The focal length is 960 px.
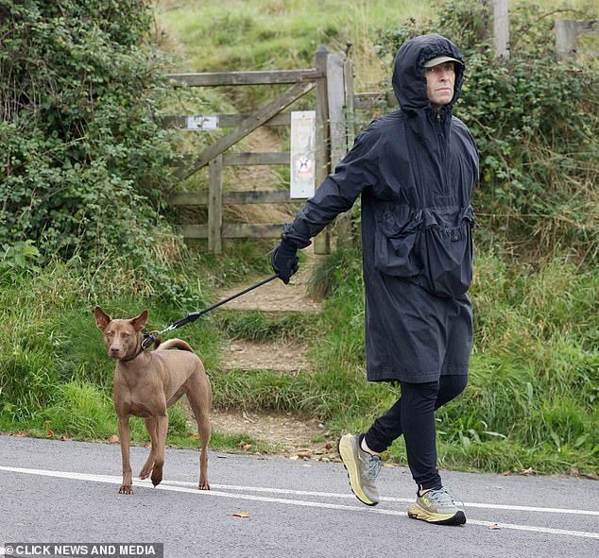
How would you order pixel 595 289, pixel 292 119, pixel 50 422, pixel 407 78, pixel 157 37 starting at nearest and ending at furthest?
pixel 407 78, pixel 50 422, pixel 595 289, pixel 292 119, pixel 157 37

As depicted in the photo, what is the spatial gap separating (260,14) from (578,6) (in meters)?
7.28

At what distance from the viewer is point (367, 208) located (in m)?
4.94

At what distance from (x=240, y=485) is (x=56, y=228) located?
4.68 meters

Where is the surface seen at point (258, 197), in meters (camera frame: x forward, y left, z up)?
(10.74, 0.46, 0.90)

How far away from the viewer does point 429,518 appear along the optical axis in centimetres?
485

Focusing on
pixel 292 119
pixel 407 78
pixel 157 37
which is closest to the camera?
pixel 407 78

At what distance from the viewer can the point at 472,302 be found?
8.69m

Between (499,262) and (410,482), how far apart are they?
11.7 ft

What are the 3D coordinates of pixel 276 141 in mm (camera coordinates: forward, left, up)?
(14430, 346, 2063)

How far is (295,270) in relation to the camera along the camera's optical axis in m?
5.03

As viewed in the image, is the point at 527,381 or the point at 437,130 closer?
the point at 437,130

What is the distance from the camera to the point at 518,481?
21.9 feet

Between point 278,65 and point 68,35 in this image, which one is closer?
point 68,35

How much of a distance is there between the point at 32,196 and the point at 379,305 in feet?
18.7

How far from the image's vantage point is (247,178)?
12180 millimetres

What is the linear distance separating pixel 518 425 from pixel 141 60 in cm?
564

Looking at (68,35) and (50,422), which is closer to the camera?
(50,422)

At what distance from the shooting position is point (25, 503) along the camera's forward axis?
497cm

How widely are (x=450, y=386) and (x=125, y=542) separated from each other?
1.82 metres

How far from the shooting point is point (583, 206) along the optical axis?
985 centimetres

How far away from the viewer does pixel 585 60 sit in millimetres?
10891

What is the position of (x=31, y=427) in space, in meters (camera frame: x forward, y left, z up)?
(7.52, 2.09, -1.16)
